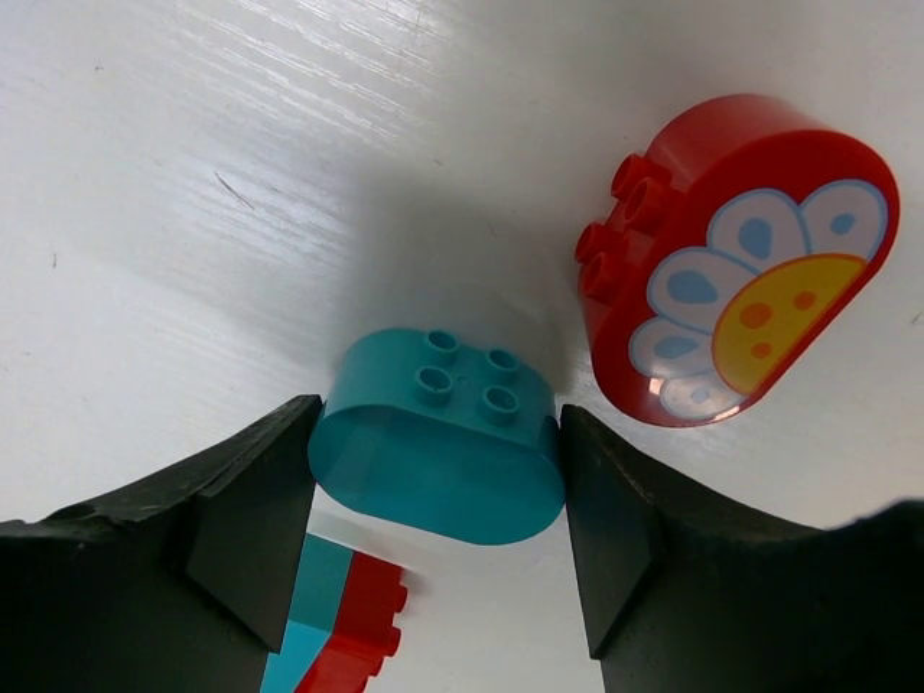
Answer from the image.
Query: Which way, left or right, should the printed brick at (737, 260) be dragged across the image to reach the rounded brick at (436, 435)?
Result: left
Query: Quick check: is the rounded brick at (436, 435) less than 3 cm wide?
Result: No.
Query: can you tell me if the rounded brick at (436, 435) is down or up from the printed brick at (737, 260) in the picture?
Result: down
